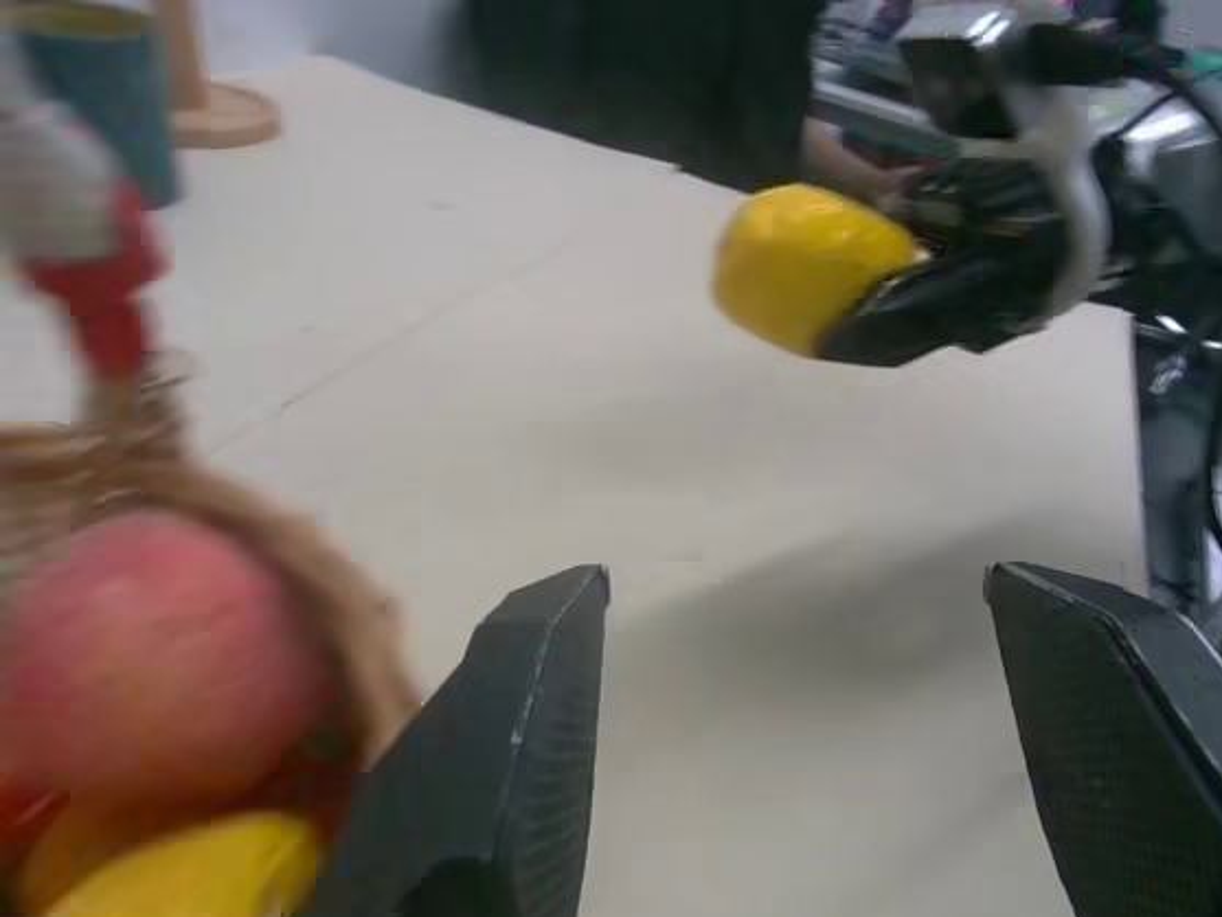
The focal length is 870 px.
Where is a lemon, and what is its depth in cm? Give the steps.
Location: (808, 262)
Edges: (746, 198), (848, 307)
Span in pixels = √((848 − 746)² + (307 − 198)²) = 149 px
True span ≈ 5.0 cm
Depth = focal length × true span / span in pixels = 870 × 5.0 / 149 = 29.2 cm
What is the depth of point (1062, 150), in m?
0.261
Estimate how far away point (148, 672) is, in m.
0.161
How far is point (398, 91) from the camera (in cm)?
75.2
